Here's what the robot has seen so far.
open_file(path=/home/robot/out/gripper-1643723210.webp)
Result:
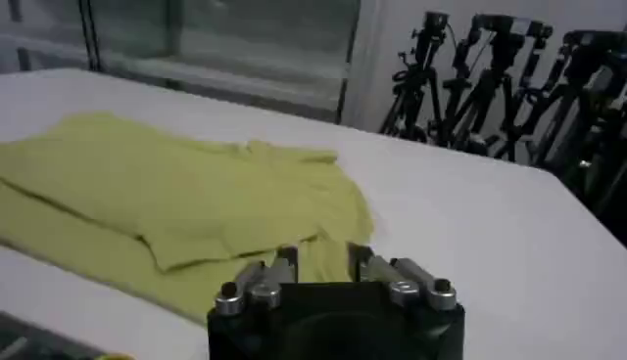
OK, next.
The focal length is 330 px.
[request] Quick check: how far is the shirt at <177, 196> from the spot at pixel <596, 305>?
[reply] ~18.5 inches.
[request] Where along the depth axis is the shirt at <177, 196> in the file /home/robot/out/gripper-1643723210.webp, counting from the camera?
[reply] ~15.4 inches.
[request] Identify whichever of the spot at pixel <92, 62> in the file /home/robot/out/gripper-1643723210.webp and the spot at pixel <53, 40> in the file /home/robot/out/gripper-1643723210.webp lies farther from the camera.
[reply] The spot at pixel <53, 40> in the file /home/robot/out/gripper-1643723210.webp.
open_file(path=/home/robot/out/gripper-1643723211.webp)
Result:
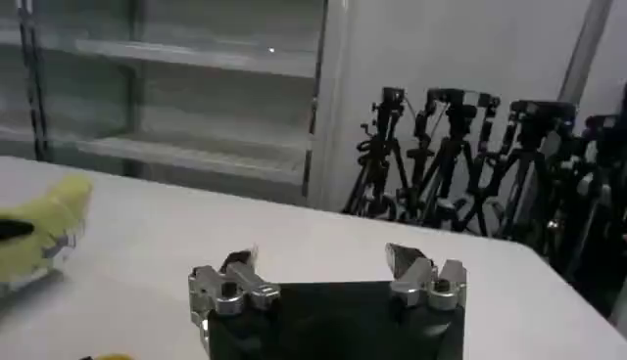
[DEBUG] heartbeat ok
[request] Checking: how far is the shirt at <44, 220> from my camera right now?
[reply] ~11.6 inches.
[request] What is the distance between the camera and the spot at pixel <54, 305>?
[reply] ~13.1 inches.
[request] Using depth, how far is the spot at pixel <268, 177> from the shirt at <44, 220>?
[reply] ~33.6 inches.
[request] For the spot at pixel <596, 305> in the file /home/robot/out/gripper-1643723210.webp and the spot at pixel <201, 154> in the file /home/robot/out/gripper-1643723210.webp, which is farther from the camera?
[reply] The spot at pixel <201, 154> in the file /home/robot/out/gripper-1643723210.webp.
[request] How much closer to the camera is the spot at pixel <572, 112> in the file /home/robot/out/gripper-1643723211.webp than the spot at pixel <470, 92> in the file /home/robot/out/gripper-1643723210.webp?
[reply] 6.8 inches.
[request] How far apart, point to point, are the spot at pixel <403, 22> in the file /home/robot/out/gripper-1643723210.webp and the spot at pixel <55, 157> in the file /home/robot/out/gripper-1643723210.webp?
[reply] ~57.4 inches.
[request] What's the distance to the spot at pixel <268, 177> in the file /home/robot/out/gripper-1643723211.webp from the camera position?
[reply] ~44.9 inches.
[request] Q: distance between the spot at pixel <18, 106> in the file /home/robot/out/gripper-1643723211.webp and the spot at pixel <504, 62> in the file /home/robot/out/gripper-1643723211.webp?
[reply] ~92.8 inches.
